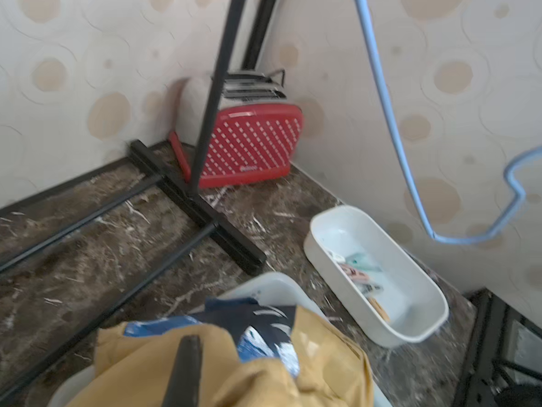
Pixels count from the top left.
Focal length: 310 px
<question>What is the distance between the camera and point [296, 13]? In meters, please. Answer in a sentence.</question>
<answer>The camera sees point [296, 13] at a depth of 0.761 m.</answer>
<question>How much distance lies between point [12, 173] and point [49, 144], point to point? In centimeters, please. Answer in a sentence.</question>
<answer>The segment joining point [12, 173] and point [49, 144] has a length of 8.0 cm.</answer>
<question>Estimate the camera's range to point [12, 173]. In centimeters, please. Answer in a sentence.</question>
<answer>The depth of point [12, 173] is 48.1 cm.</answer>
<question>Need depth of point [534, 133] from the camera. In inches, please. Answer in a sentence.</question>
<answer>In camera coordinates, point [534, 133] has a depth of 25.4 in.</answer>
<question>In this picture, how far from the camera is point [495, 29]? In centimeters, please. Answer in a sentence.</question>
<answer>Point [495, 29] appears at a camera distance of 60.5 cm.</answer>
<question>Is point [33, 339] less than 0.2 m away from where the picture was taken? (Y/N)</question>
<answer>N.</answer>
